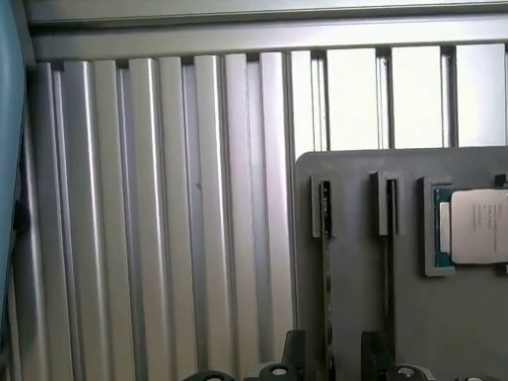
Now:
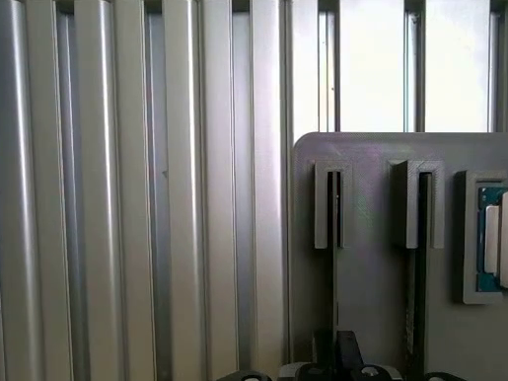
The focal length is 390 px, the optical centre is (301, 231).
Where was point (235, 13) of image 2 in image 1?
[248, 64]
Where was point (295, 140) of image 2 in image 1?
[296, 158]
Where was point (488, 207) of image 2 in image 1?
[441, 204]
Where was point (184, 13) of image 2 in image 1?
[211, 65]
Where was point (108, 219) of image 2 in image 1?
[158, 222]
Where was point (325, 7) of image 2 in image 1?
[316, 55]
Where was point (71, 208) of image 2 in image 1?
[129, 214]
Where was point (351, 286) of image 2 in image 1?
[342, 266]
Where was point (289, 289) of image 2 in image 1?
[295, 271]
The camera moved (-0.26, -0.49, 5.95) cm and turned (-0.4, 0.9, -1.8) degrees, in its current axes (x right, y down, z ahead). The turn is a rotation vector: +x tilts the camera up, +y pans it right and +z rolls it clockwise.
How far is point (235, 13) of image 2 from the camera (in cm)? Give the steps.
Same point in image 1: (248, 64)
Lens distortion: small
With the camera's turn undone = (248, 64) rotated by (0.4, -0.9, 1.8) degrees = (247, 59)
Parallax in y = 59 - 13 = 46 px
Pixels from centre = 59 - 231 = -172 px
Depth = (focal length × move down - pixels from centre × move ahead) / parallax = (390 × (-0.49) - (-172) × 5.95) / 46 = (-191.1 - (-1023.4)) / 46 = 832.3 / 46 = 18.1 cm
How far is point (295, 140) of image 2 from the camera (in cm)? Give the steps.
Same point in image 1: (296, 158)
Lens distortion: small
With the camera's turn undone = (296, 158) rotated by (0.4, -0.9, 1.8) degrees = (292, 155)
Parallax in y = 155 - 140 = 15 px
Pixels from centre = 155 - 231 = -76 px
Depth = (focal length × move down - pixels from centre × move ahead) / parallax = (390 × (-0.49) - (-76) × 5.95) / 15 = (-191.1 - (-452.2)) / 15 = 261.1 / 15 = 17.4 cm
